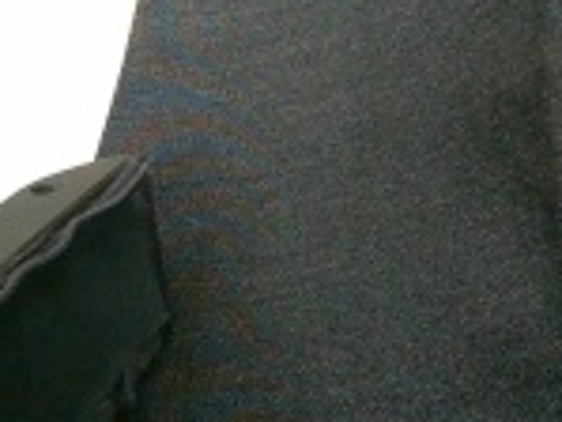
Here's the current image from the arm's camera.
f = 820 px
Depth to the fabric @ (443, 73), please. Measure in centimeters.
Around 11.9 centimeters.
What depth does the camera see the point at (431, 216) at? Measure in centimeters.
Around 11.2 centimeters.
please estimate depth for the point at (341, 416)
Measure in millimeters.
Around 104 millimeters.
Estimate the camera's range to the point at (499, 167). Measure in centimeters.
Around 11.3 centimeters.
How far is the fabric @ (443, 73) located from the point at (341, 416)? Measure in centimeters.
Around 5.1 centimeters.
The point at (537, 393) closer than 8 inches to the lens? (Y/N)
Y.
